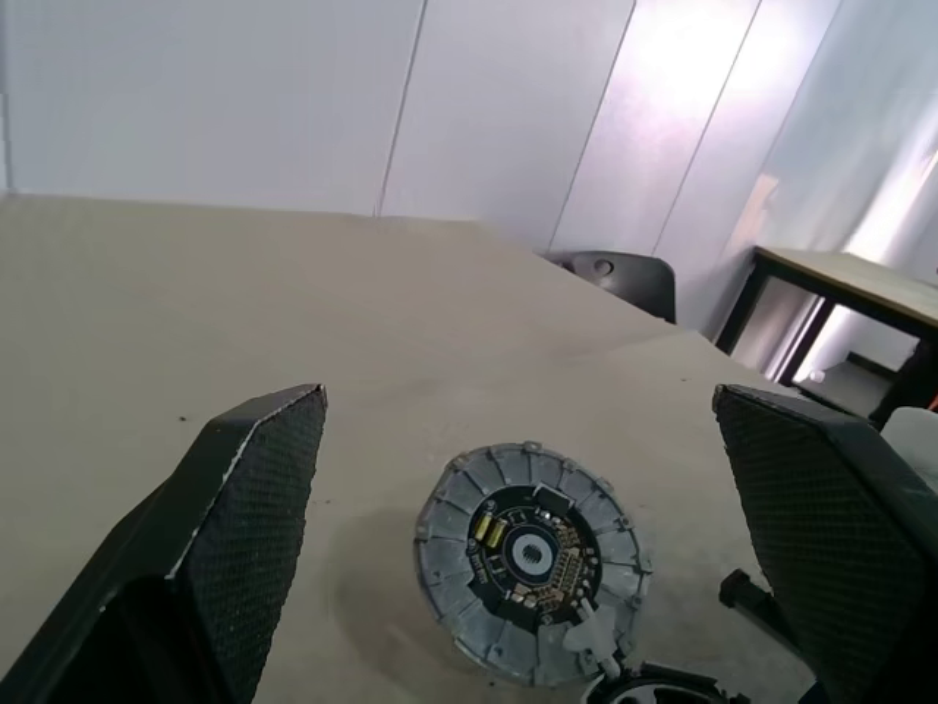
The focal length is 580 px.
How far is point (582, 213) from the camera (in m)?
0.950
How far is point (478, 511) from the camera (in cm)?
18.5
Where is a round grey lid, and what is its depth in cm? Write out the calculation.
Location: (529, 550)
Edges: (432, 610), (626, 517)
Span in the image = √((626 − 432)² + (610 − 517)²) = 215 px
True span ≈ 7.1 cm
Distance from the camera = focal length × true span / span in the image = 580 × 7.1 / 215 = 19.2 cm
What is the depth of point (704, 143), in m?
1.050
